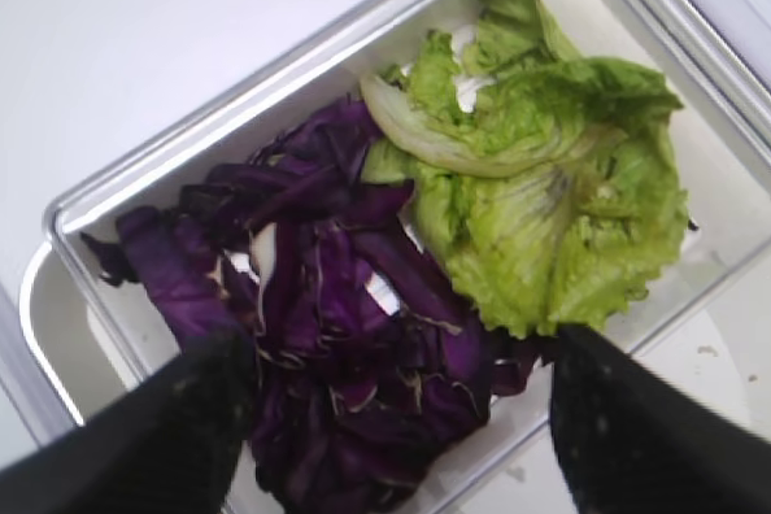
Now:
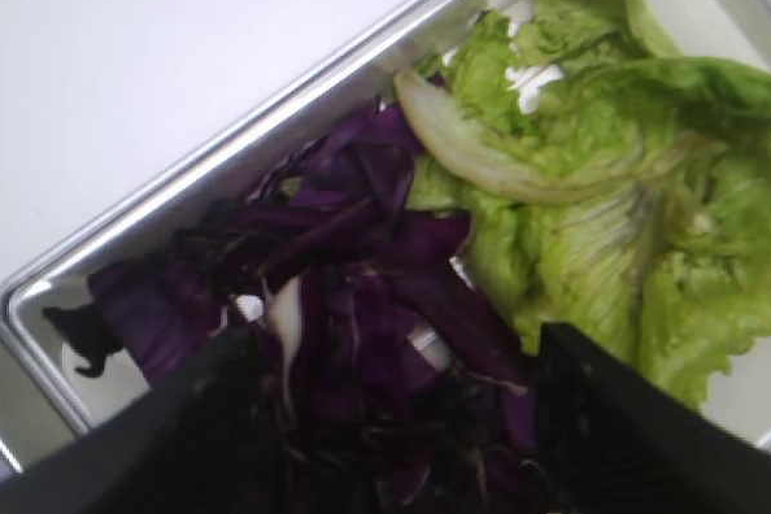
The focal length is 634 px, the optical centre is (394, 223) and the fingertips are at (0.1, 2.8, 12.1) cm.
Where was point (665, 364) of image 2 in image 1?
[565, 297]
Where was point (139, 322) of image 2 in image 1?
[152, 260]
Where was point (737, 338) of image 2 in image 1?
[627, 278]
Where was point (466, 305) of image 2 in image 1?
[411, 258]
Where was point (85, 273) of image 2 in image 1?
[114, 215]
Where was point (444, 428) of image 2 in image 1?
[386, 348]
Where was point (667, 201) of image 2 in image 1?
[578, 178]
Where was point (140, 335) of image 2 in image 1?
[152, 270]
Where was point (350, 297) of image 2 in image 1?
[317, 246]
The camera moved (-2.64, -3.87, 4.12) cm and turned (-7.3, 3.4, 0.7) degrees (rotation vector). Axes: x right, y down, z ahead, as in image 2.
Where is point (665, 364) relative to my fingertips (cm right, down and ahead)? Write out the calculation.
In image 1: (565, 297)
Lens distortion: small
Corrected for the turn = (565, 297) rotated by (7.3, -3.4, -0.7) degrees = (525, 214)
Parallax in y = 214 - 364 = -150 px
Pixels from centre = 214 - 223 = -9 px
Depth = (focal length · move down - pixels from centre · move ahead) / parallax = (634 · (-3.87) - (-9) · 4.12) / (-150) = (-2453.58 - (-37.08)) / (-150) = -2416.5 / (-150) = 16.1 cm
Right of the camera = (x - centre x) · depth / focal length = (665 - 394) · 16.1 / 634 = 6.9 cm
Down from the camera = (y - centre y) · depth / focal length = (364 - 223) · 16.1 / 634 = 3.6 cm
Offset = (right, down, depth) - fingertips = (6.9, 3.6, 16.1) - (0.1, 2.8, 12.1) = (6.8, 0.8, 4.0) cm
Between the fingers? no
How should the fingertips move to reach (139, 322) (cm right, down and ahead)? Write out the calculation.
In image 1: (152, 260)
Lens distortion: small
Corrected for the turn = (152, 260) rotated by (7.3, -3.4, -0.7) degrees = (108, 182)
Parallax in y = 182 - 322 = -140 px
Pixels from centre = 182 - 223 = -41 px
Depth = (focal length · move down - pixels from centre · move ahead) / parallax = (634 · (-3.87) - (-41) · 4.12) / (-140) = (-2453.58 - (-168.92)) / (-140) = -2284.66 / (-140) = 16.3 cm
Right of the camera = (x - centre x) · depth / focal length = (139 - 394) · 16.3 / 634 = -6.6 cm
Down from the camera = (y - centre y) · depth / focal length = (322 - 223) · 16.3 / 634 = 2.5 cm
Offset = (right, down, depth) - fingertips = (-6.6, 2.5, 16.3) - (0.1, 2.8, 12.1) = (-6.7, -0.3, 4.2) cm
Between the fingers? no
